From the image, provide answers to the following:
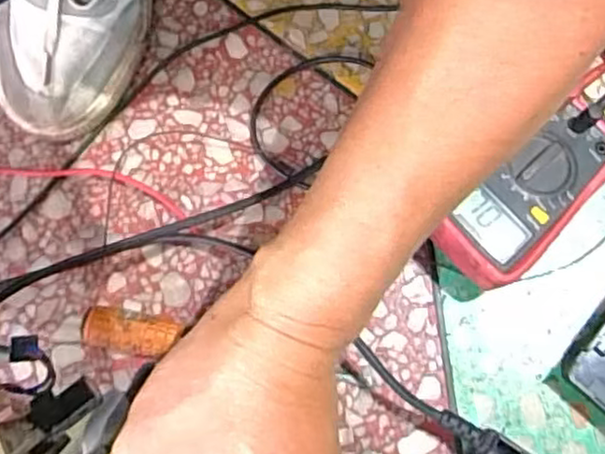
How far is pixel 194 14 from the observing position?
0.469m

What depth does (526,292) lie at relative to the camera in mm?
428

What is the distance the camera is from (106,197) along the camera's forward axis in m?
0.448

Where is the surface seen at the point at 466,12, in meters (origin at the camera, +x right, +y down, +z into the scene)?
(0.050, -0.065, 0.194)

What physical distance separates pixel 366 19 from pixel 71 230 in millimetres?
244

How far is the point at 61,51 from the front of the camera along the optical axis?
42.2 cm

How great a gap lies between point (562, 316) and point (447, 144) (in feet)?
0.843

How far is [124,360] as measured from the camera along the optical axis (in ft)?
1.406

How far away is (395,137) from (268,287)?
0.065 meters

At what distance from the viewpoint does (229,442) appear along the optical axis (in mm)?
219

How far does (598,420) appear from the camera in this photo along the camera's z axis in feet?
1.347

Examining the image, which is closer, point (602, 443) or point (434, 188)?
point (434, 188)

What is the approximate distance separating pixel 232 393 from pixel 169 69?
0.976ft

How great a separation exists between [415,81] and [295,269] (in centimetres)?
7.3

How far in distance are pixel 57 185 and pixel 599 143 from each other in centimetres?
34.9

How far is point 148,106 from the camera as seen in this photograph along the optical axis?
1.501ft

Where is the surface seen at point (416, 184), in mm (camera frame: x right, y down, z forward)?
(36, -14, 213)

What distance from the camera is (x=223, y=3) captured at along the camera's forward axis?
0.469 m

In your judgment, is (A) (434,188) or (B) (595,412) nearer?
(A) (434,188)

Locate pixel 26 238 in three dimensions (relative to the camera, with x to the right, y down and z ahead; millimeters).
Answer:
(-175, 4, 445)
